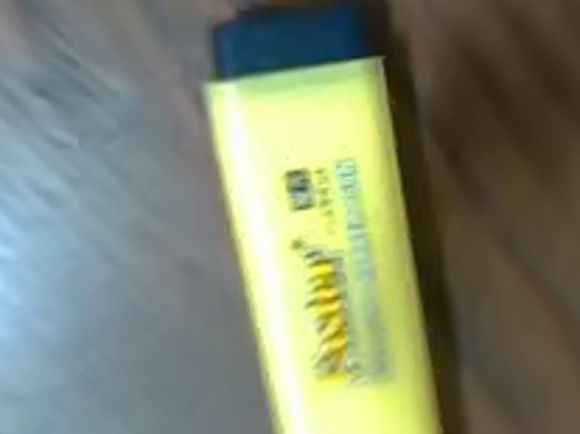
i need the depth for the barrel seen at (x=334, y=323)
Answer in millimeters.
around 139 millimeters
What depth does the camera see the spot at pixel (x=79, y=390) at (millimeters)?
around 158 millimeters
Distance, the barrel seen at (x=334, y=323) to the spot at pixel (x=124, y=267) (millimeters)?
around 37 millimeters
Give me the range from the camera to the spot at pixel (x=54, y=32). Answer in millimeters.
around 148 millimeters
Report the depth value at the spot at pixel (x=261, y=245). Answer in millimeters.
around 138 millimeters
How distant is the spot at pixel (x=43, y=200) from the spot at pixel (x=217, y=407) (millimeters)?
around 44 millimeters
